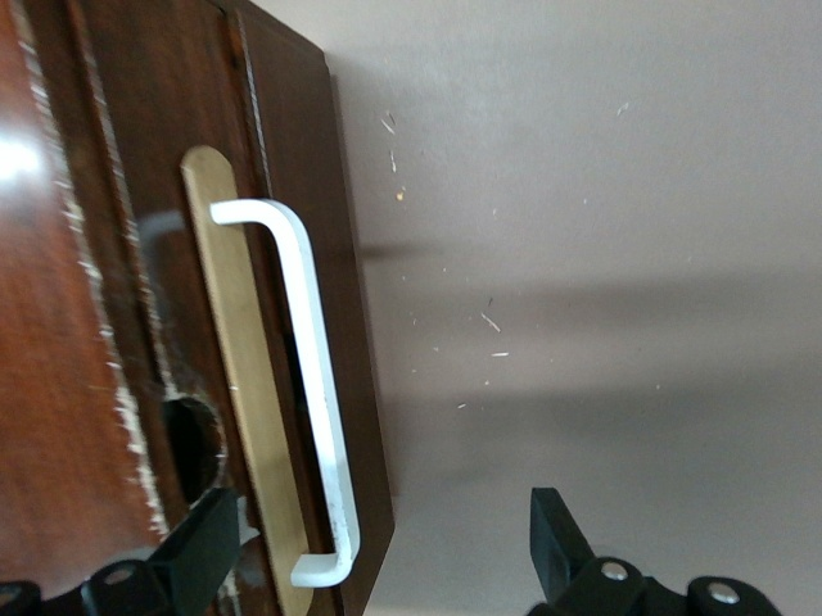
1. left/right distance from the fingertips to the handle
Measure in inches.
Left 1.3 in.
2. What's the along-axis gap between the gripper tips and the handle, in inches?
1.8 in.
